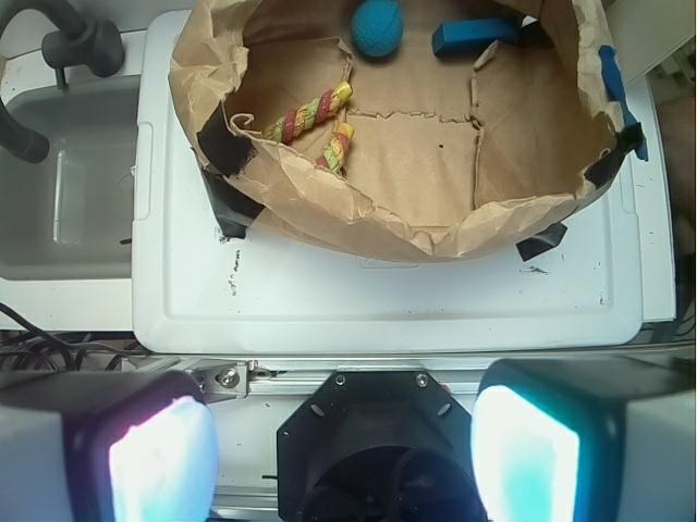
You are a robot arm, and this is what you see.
Q: Find the distance between pixel (395,409) and the camera. Report lengths in m. Digits only.
A: 0.238
Q: Find the distance between pixel (368,140) and the camera. Report lengths in m. Digits only.
A: 0.280
Q: Find the distance between pixel (338,181) and the camera. Report lengths in m. Digits only.
A: 0.156
Q: Find the distance between pixel (102,214) and the camera. Report lengths in m. Digits only.
A: 0.319
Q: Find the distance between pixel (572,331) and the camera. Report lengths in m. Digits only.
A: 0.269
